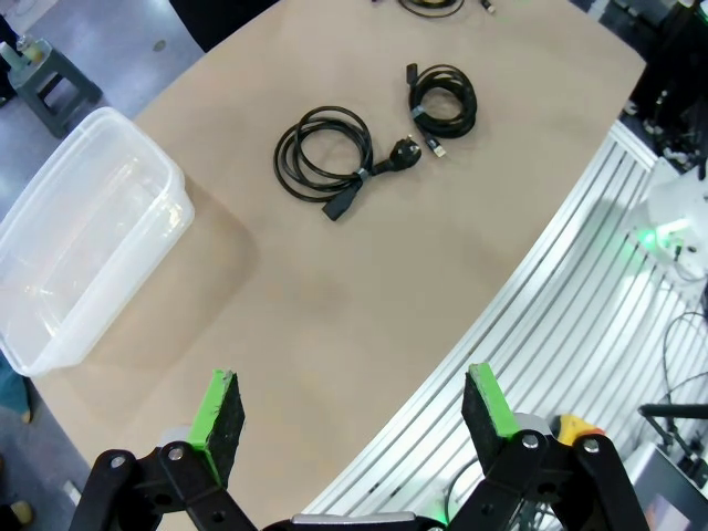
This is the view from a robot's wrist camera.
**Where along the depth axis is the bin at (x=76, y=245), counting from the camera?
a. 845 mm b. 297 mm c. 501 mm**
c.

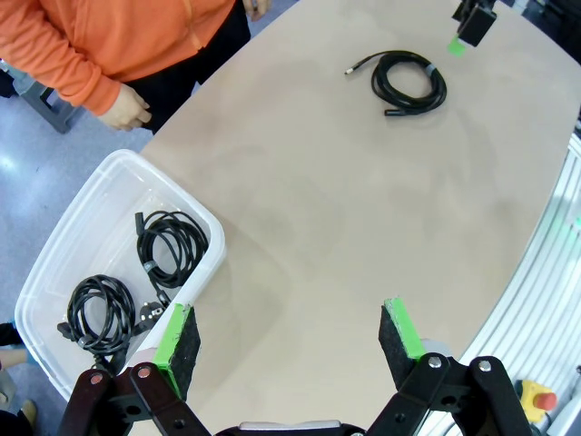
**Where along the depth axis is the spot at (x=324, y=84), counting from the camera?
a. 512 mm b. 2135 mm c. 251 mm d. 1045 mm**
a.

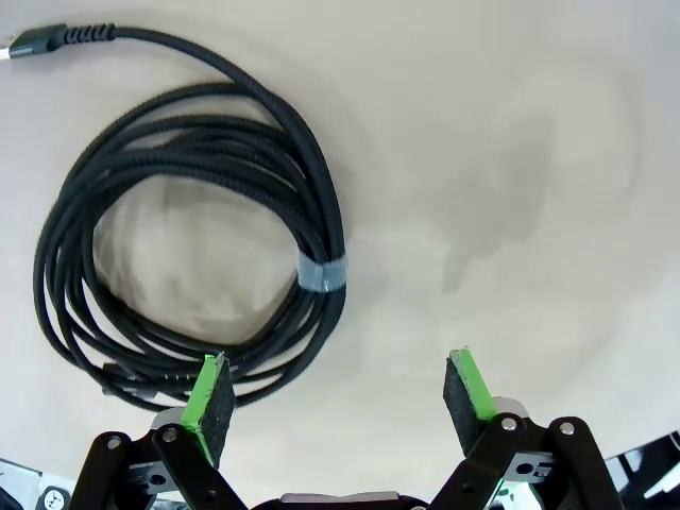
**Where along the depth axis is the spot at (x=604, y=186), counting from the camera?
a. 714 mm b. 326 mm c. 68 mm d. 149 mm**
d.

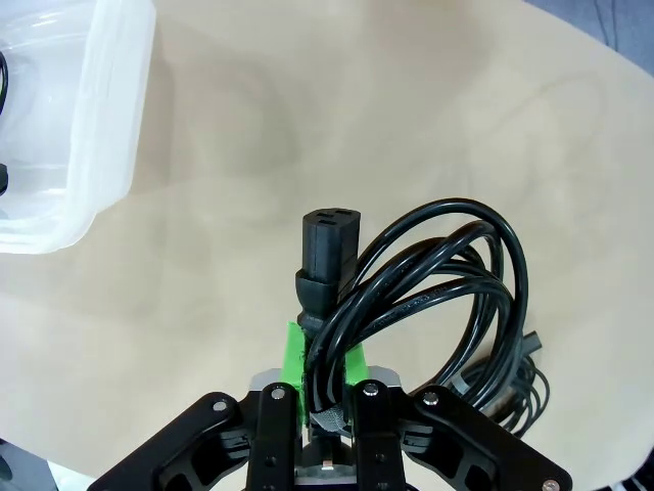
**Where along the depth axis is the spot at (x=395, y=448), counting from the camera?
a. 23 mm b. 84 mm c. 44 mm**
b.

